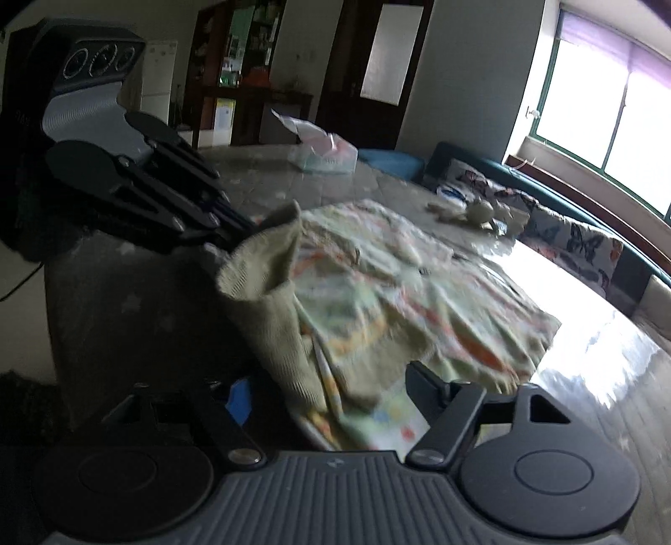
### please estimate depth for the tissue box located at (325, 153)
56.8 centimetres

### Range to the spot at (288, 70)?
246.1 centimetres

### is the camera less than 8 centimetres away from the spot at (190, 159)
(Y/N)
N

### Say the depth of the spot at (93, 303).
19.7 centimetres

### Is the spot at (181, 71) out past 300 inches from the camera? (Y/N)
N

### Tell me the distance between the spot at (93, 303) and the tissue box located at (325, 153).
49.6 centimetres

